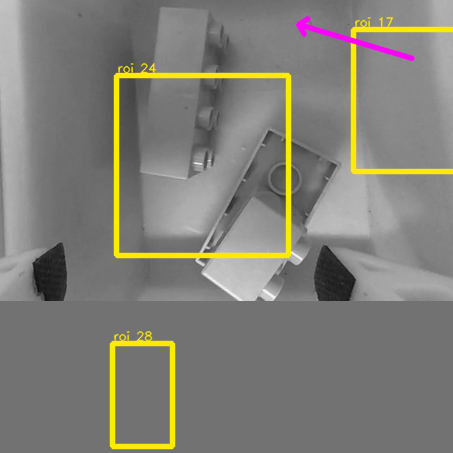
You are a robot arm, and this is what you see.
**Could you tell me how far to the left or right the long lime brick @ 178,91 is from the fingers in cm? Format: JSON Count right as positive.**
{"right_cm": -0.3}

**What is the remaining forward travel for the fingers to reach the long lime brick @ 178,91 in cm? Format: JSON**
{"estimate_cm": 6.1}

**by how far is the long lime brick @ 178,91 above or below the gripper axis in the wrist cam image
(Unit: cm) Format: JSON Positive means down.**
{"down_cm": -2.5}

